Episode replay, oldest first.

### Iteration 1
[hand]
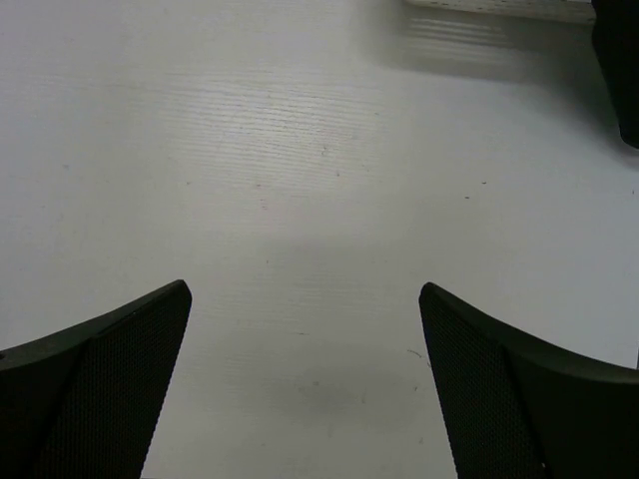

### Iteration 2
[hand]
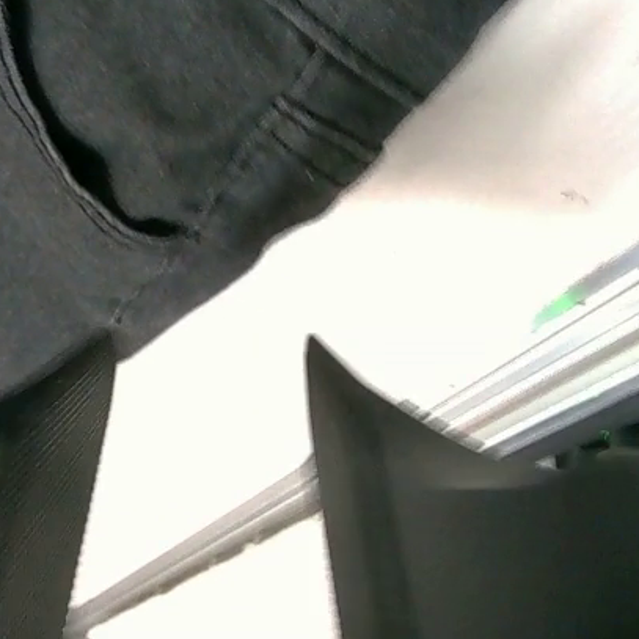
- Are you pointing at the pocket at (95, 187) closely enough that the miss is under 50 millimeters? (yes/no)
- Yes.
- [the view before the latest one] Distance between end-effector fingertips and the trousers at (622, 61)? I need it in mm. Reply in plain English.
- Close to 320 millimeters.
